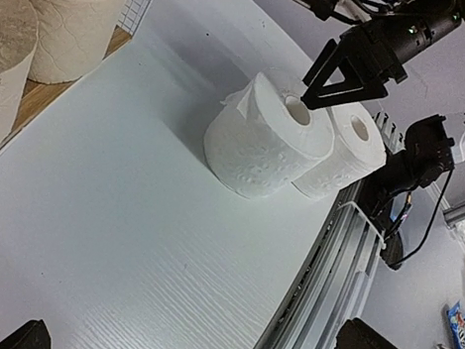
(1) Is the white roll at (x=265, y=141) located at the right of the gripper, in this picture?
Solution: yes
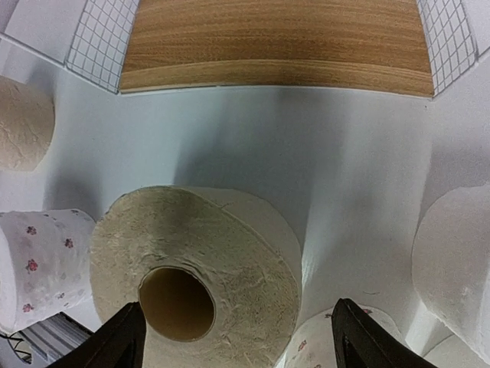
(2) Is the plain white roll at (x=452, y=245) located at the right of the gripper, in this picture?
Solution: yes
